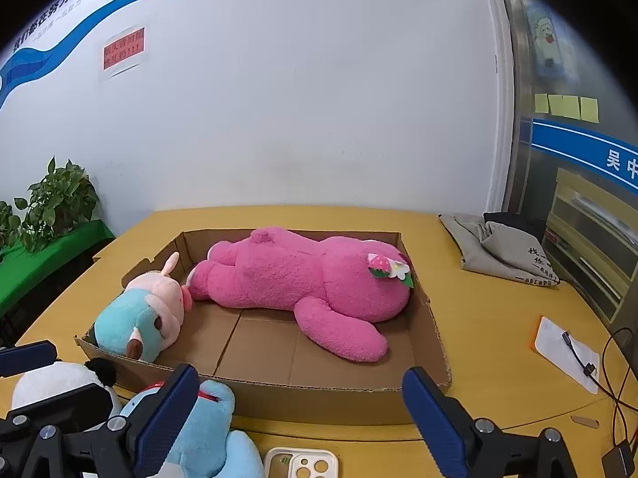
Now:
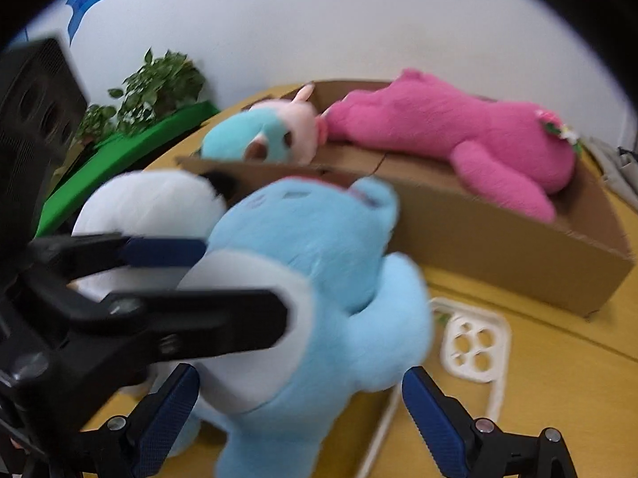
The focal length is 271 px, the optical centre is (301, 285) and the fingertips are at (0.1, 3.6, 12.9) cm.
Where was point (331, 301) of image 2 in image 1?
[196, 474]
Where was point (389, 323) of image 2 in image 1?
out of view
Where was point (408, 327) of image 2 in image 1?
out of view
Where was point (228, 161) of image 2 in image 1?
[113, 354]
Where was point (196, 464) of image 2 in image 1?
out of view
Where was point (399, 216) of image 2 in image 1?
[235, 404]
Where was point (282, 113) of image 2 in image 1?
[152, 296]
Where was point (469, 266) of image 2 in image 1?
[302, 418]
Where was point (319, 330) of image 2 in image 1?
out of view
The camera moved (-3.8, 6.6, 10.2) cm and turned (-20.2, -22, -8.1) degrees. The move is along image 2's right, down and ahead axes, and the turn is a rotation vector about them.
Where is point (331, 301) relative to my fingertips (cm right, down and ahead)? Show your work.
Match in image 1: (196, 474)
Lens distortion: too large to triangulate
Estimated depth ~ 13.0 cm
Right of the camera = (x - centre x) * depth / focal length = (331 - 301) * 13.0 / 271 = 1.4 cm
Down from the camera = (y - centre y) * depth / focal length = (301 - 285) * 13.0 / 271 = 0.8 cm
Offset = (right, down, depth) - fingertips = (1.4, 0.8, 13.0) - (0.1, 3.6, 12.9) = (1.3, -2.8, 0.1) cm
Is that point where the fingertips would close? no
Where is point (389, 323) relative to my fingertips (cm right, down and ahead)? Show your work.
Match in image 1: out of view, so can't triangulate
Estimated depth ~ 13.0 cm
Right of the camera ~ 4.4 cm
Down from the camera ~ 1.9 cm
Offset = (right, down, depth) - fingertips = (4.4, 1.9, 13.0) - (0.1, 3.6, 12.9) = (4.3, -1.7, 0.1) cm
Is that point where the fingertips would close? maybe
